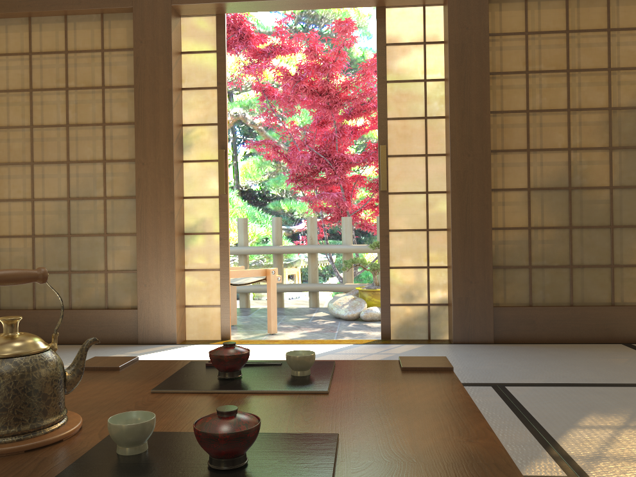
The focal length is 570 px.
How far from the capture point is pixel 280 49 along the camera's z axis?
7.04 m

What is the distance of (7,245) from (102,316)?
0.84 meters

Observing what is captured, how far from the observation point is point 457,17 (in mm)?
3585

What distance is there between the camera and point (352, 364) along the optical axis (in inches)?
60.3

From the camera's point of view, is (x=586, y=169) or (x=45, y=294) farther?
(x=45, y=294)

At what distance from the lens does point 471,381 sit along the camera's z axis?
8.68 ft

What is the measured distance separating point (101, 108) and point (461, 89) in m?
2.40

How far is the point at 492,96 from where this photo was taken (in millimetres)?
3661

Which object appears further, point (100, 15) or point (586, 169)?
point (100, 15)

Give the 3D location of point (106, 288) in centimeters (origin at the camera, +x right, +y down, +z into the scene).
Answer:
(-143, 34, 386)

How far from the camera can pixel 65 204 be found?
3892 mm

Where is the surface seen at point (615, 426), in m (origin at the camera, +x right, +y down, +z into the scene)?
(1.05, 0.66, 2.00)

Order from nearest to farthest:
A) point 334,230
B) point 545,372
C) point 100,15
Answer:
point 545,372, point 100,15, point 334,230

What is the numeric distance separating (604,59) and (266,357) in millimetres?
2812

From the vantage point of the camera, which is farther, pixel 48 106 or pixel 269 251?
pixel 269 251

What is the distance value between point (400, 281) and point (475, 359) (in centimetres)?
86

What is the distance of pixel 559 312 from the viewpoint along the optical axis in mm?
3584

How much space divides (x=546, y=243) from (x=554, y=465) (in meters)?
2.20

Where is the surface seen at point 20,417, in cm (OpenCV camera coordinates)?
(-49, 30, 95)

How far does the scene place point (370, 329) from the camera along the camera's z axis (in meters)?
4.84

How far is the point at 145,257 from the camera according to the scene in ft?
12.3

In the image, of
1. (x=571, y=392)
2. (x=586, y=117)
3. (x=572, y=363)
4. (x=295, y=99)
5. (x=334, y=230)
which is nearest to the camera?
(x=571, y=392)

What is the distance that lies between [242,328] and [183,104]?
2.05 meters
